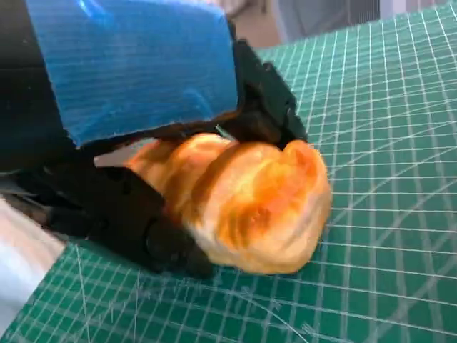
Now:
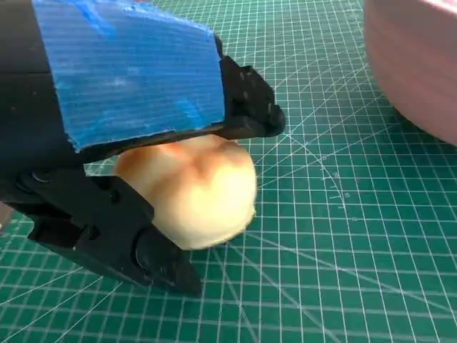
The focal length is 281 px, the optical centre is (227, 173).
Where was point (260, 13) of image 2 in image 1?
[324, 77]
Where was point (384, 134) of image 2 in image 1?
out of view
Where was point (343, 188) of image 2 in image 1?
out of view
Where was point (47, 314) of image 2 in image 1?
out of view
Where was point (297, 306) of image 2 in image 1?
out of view
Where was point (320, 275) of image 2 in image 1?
out of view
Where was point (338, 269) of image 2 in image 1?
out of view
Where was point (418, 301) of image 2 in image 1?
out of view
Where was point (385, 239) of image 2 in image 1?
out of view
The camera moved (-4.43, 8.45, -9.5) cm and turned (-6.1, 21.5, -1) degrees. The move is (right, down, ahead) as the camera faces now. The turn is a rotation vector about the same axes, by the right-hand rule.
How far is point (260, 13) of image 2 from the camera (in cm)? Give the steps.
In image 1: (324, 77)
Lens distortion: small
Corrected for the turn = (324, 77) rotated by (6.1, -21.5, 1) degrees = (218, 49)
Disparity in x = 218 − 260 = -42 px
Pixels from centre = 218 − 227 = -9 px
Depth = (focal length × move right − pixels from centre × move ahead) / disparity = (281 × (-4.43) − (-9) × (-9.5)) / (-42) = (-1244.83 − 85.5) / (-42) = -1330.33 / (-42) = 31.7 cm
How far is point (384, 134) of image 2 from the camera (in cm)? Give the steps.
In image 1: out of view, so can't triangulate
Estimated depth ≈ 19.2 cm
